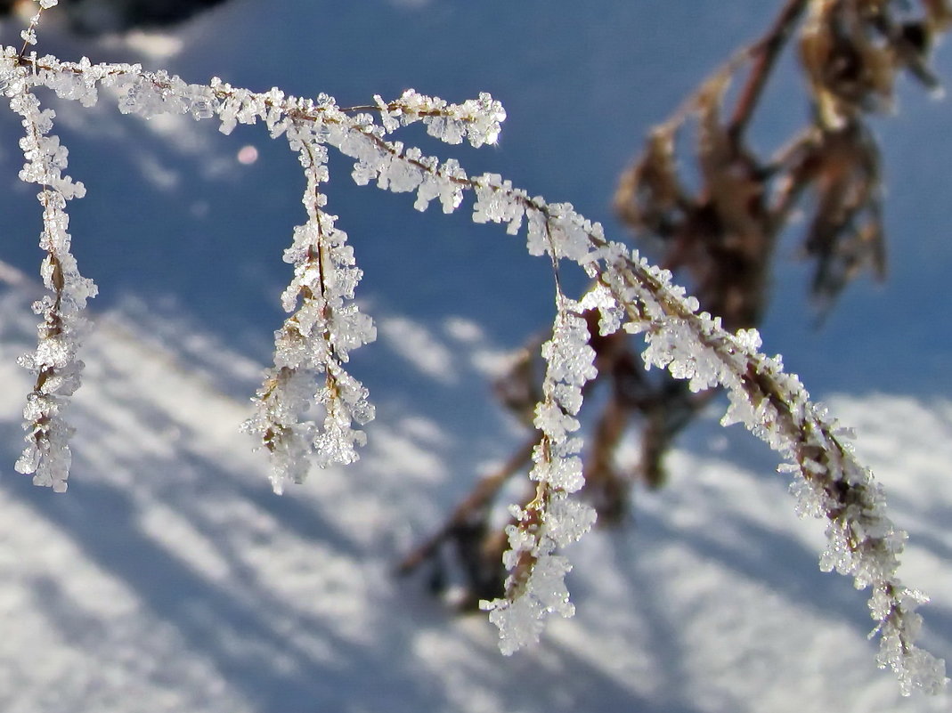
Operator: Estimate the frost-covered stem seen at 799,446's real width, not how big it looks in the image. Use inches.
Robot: 0.3 inches
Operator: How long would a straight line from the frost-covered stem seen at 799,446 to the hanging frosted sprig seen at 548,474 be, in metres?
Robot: 0.027 metres
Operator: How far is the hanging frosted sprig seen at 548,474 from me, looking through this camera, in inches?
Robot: 4.6 inches
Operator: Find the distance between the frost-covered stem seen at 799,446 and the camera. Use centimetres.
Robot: 11.8 centimetres
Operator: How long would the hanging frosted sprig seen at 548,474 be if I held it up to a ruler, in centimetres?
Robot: 4.5 centimetres
